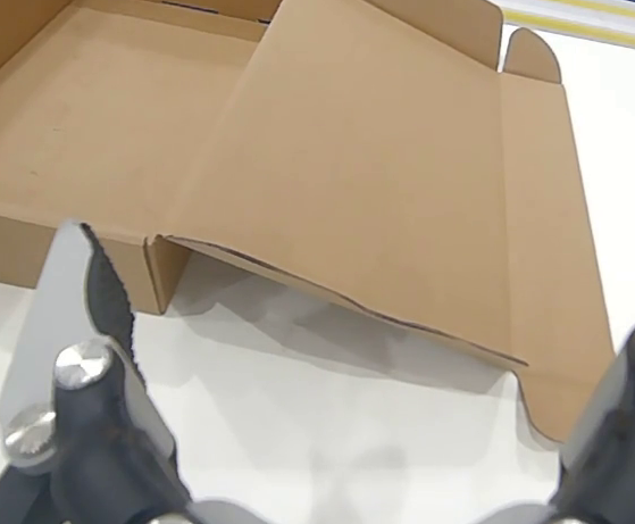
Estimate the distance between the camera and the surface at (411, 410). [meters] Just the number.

0.296

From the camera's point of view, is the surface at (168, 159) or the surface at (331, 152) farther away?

surface at (168, 159)

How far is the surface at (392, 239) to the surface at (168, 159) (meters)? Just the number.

0.173

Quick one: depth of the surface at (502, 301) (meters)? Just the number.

0.332

